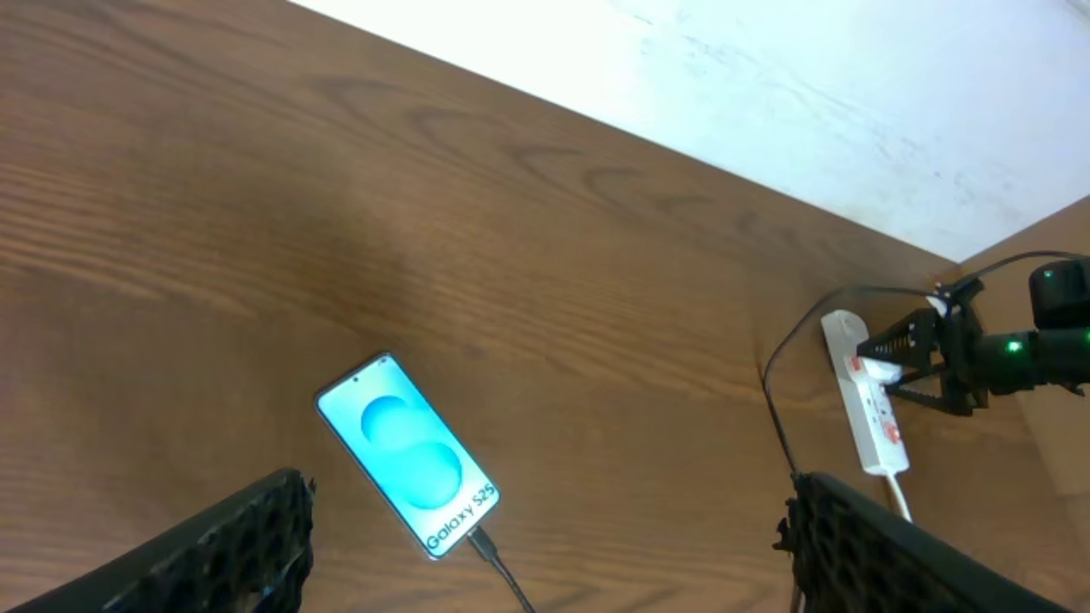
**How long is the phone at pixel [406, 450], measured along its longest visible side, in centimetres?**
14 centimetres

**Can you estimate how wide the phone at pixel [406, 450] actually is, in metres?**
0.06 metres

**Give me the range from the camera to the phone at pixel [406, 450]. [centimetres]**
41 centimetres

